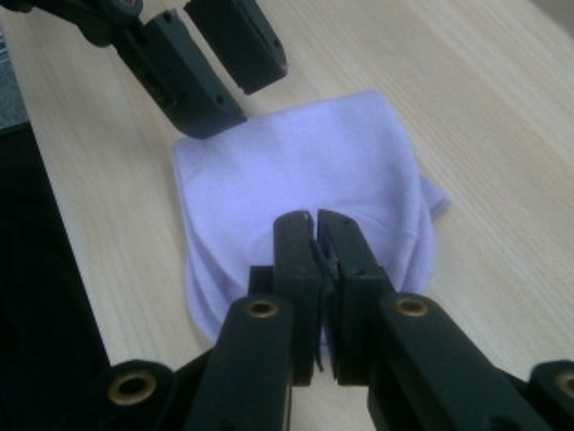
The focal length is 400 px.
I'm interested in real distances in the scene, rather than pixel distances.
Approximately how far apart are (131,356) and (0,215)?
0.202 meters

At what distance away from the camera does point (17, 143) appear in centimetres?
33.5

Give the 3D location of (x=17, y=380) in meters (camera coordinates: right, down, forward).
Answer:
(-0.145, 0.089, 0.208)

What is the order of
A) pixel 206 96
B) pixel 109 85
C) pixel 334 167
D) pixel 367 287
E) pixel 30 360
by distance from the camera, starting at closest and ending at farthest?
pixel 367 287, pixel 206 96, pixel 334 167, pixel 109 85, pixel 30 360

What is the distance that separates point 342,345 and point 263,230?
79 mm

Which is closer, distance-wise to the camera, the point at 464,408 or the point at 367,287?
the point at 464,408

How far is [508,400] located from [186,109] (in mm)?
118

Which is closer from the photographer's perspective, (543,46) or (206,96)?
(206,96)

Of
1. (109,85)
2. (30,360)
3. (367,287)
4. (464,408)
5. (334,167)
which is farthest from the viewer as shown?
(30,360)

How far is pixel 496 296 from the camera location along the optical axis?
0.143 m

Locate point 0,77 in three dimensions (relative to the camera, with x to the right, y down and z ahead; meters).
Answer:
(-0.737, -0.355, 0.997)

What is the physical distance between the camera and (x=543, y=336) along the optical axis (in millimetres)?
138

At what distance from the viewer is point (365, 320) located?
6.6cm

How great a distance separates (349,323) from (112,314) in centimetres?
10.5

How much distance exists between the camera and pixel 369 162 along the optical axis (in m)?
0.146

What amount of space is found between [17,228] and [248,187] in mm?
200

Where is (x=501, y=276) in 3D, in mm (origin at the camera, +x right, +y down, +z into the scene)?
(77, 22, 146)

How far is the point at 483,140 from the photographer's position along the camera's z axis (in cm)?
17.0

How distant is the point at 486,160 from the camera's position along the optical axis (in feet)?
0.546

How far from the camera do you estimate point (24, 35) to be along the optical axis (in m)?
0.197

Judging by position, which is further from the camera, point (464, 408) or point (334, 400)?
point (334, 400)

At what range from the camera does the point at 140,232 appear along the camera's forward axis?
0.153 metres

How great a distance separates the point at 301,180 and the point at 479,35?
124 millimetres
